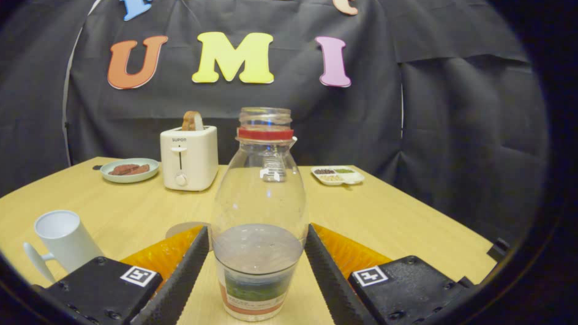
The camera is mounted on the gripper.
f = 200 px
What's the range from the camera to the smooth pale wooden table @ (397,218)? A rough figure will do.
Looks like 15 in.
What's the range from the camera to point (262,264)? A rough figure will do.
Looks like 4 in.
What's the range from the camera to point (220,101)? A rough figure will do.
Looks like 29 in.
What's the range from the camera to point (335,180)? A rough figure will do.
Looks like 22 in.
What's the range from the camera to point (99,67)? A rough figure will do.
Looks like 21 in.
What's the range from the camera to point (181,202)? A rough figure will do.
Looks like 14 in.
